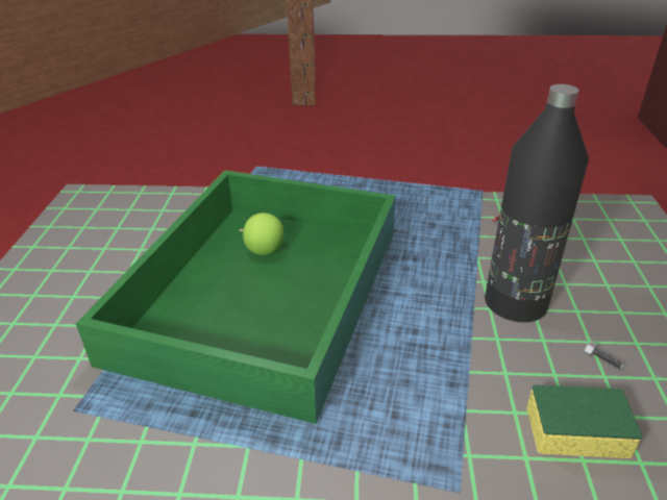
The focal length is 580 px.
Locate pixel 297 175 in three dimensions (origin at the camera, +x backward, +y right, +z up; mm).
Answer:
(-1137, -70, 146)

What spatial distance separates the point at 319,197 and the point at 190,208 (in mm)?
208

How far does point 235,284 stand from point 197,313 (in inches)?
2.97

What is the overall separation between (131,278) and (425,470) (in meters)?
0.44

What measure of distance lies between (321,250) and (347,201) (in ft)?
0.30

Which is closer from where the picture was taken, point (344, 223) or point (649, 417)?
point (649, 417)

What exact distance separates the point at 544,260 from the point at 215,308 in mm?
446

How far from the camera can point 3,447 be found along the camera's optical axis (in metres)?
0.64

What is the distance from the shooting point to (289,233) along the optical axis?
3.174 feet

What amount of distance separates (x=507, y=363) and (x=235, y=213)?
20.86 inches

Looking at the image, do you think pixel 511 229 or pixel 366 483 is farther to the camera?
pixel 511 229

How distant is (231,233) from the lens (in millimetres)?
969

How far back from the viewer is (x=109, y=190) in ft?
3.61

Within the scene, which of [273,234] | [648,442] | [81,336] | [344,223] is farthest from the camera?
[344,223]

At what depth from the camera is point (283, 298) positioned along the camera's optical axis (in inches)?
32.82

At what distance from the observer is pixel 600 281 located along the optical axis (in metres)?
0.86

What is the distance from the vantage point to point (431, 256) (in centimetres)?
91.6

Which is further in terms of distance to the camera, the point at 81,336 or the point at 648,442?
the point at 81,336

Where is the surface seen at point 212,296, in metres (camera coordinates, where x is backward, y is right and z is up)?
(-0.839, -0.175, -0.067)

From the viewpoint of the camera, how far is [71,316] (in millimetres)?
813

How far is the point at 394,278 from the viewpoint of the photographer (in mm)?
872

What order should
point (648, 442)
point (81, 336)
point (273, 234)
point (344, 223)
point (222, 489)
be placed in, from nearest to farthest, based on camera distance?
1. point (222, 489)
2. point (648, 442)
3. point (81, 336)
4. point (273, 234)
5. point (344, 223)

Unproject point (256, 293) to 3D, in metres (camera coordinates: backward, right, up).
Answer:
(-0.844, -0.111, -0.063)
